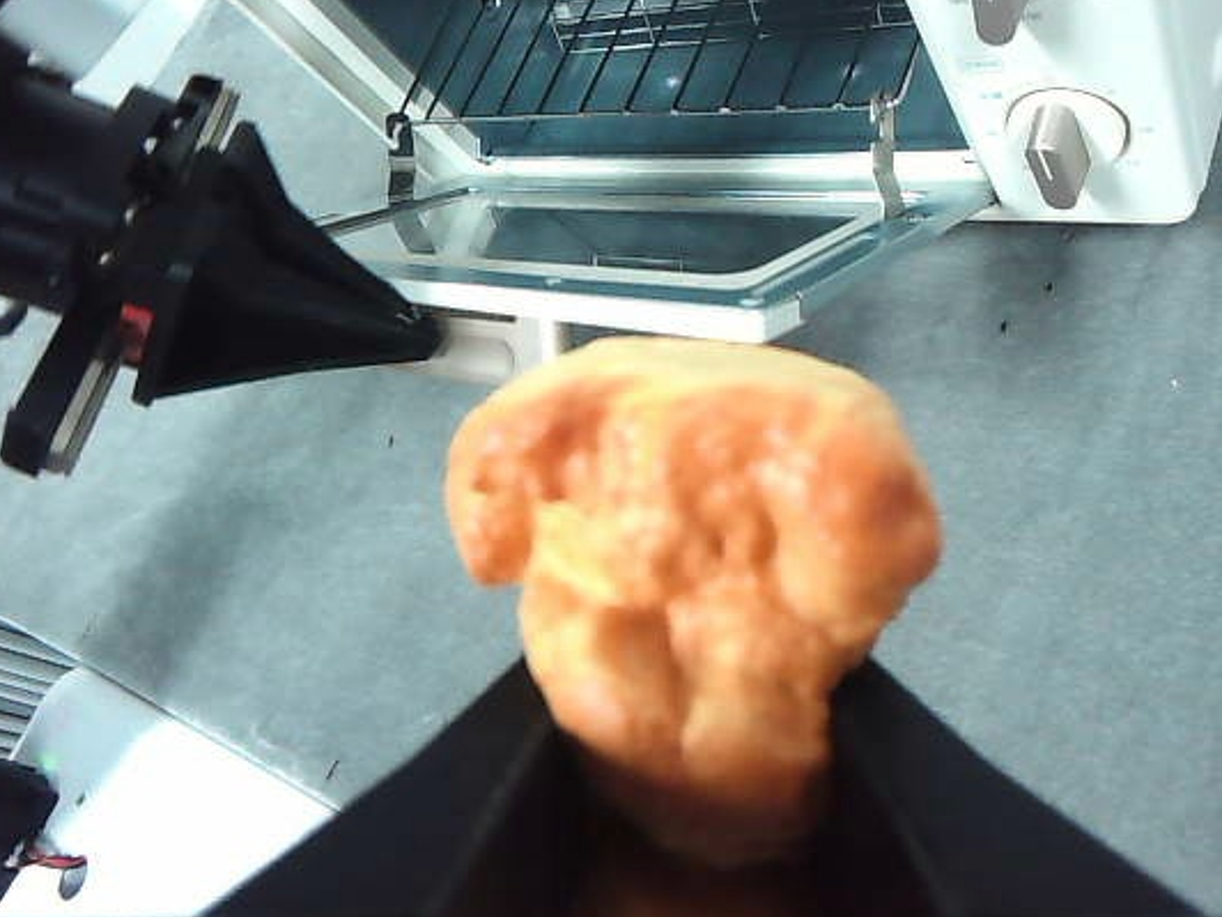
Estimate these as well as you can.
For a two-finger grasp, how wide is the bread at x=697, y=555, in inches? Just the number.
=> 1.5
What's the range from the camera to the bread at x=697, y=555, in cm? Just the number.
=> 8.7
